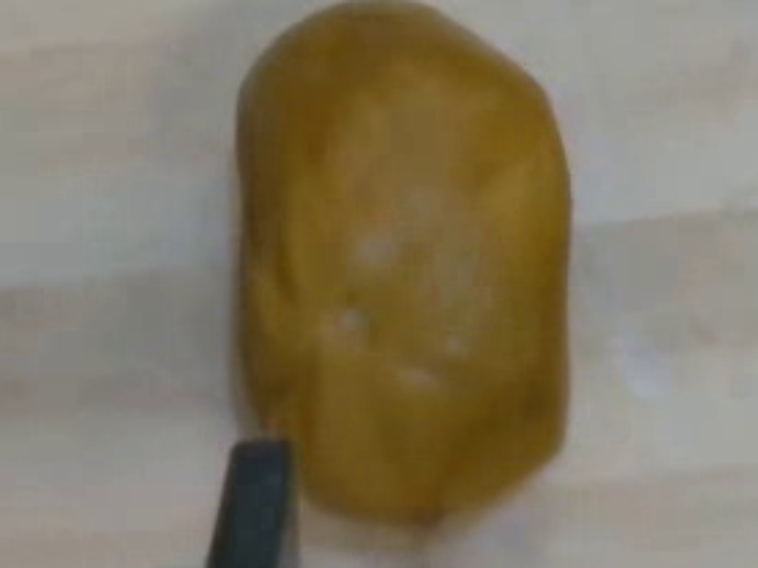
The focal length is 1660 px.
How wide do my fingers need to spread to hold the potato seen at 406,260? 2.2 in
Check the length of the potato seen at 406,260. 3.6 in
